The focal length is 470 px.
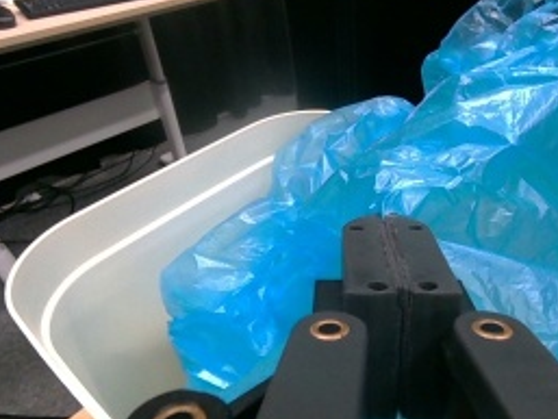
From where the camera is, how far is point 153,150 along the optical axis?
2.208 m

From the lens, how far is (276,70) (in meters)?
2.576

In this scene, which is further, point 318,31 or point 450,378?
point 318,31

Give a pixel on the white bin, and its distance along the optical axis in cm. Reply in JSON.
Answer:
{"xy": [92, 283], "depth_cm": 20.0}

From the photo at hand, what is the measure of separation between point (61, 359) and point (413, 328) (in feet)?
0.466

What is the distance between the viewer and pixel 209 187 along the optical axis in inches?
9.12

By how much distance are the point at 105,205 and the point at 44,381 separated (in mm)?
1274

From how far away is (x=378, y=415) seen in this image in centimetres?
8.0

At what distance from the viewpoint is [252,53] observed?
7.915ft

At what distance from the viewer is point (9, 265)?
161.5cm

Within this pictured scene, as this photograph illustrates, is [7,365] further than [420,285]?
Yes

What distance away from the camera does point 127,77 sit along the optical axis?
6.369 ft

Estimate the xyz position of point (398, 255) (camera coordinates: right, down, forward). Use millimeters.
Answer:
(24, 9, 91)

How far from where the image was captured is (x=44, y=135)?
5.619 feet

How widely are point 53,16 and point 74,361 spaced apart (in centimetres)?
133.3

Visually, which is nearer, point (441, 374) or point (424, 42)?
point (441, 374)

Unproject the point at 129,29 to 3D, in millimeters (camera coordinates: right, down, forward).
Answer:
(-541, -659, 1830)

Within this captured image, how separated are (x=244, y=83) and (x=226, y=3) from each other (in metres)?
0.386
